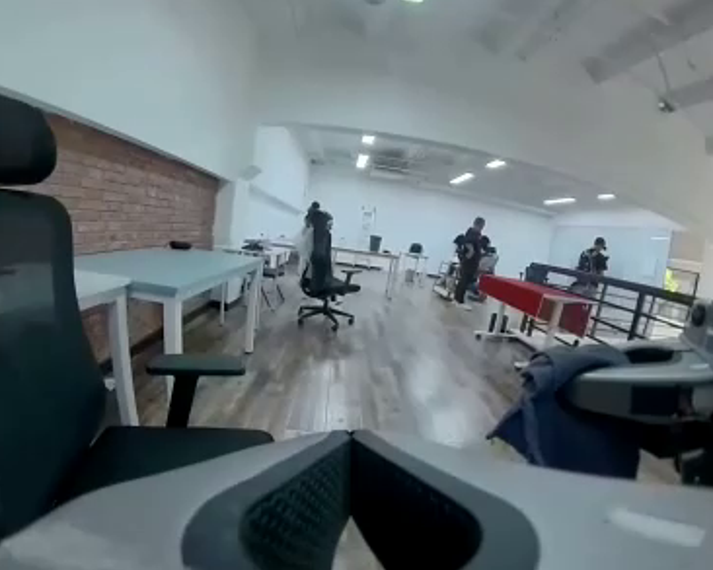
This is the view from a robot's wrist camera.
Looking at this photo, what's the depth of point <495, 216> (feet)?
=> About 17.1 ft.
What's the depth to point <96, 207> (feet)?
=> About 4.0 ft.
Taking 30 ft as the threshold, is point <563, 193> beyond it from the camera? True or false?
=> False.
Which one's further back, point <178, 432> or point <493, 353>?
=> Point <493, 353>.
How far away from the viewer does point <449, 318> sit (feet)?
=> About 13.4 ft.
